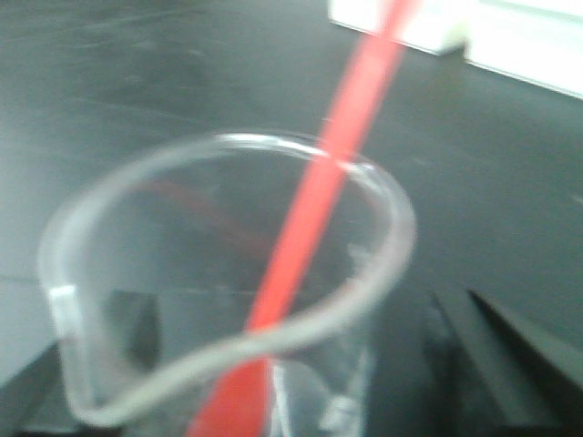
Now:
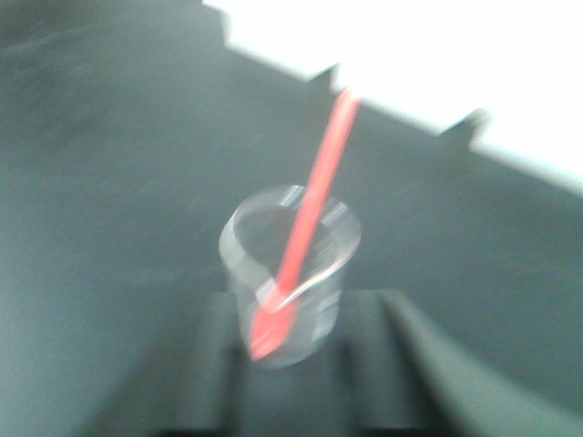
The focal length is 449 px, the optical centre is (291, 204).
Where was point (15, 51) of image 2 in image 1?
[119, 24]
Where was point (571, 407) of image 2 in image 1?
out of view
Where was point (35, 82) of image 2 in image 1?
[120, 47]
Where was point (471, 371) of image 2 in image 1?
on the gripper
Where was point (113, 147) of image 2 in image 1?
[164, 107]
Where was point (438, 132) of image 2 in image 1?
out of view
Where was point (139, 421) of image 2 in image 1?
on the gripper
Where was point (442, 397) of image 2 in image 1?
on the gripper
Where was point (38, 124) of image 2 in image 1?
[99, 82]
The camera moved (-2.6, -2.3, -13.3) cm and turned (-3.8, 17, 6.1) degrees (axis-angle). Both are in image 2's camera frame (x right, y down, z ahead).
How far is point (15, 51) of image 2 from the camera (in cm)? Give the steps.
Same point in image 1: (119, 24)
Lens distortion: small
Without the rotation = (119, 24) rotated by (3.8, -17, -6.1) degrees = (-95, -19)
Shift in x = -95 - 15 = -110 px
Pixels from centre = -95 - 291 = -386 px
Depth = (focal length × move right - pixels from centre × move ahead) / shift = (449 × (-2.6) - (-386) × (-13.3)) / (-110) = (-1167.4 - 5133.8) / (-110) = -6301.2 / (-110) = 57.3 cm
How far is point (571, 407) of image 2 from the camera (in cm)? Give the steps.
Same point in image 1: out of view, so can't triangulate
Estimated depth ≈ 24.2 cm
